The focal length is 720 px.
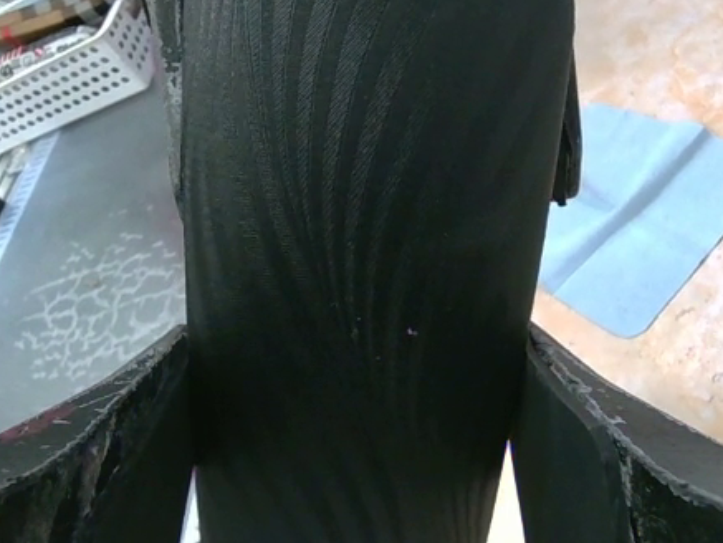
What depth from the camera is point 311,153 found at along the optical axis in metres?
0.100

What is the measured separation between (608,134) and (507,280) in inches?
14.84

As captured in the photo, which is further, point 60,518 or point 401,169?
point 401,169

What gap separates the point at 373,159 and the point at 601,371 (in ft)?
1.016

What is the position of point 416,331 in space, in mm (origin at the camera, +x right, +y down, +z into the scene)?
(8, 9, 109)

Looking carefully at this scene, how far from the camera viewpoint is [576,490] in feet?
0.329

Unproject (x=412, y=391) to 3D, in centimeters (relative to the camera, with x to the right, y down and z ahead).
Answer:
(0.8, 1.8, 11.1)

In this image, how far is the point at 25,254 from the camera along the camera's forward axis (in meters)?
0.732

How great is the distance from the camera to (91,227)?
696mm

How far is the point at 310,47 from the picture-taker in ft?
0.316

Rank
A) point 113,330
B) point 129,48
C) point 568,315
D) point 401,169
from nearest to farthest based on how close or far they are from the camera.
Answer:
point 401,169 → point 568,315 → point 113,330 → point 129,48

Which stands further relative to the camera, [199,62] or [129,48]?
[129,48]

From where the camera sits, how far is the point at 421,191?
0.335 feet

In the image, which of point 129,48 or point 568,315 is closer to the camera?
point 568,315

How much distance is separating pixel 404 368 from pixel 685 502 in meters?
0.050

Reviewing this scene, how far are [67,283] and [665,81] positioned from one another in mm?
531

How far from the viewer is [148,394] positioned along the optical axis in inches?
4.25

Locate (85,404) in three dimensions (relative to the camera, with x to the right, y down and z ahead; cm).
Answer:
(-3.8, 1.8, 10.0)

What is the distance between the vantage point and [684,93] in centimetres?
44.1

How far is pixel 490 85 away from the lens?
100 mm

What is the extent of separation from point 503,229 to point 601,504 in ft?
0.135

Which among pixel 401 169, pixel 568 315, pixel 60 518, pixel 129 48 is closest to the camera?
pixel 60 518

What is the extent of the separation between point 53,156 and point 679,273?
70.1cm
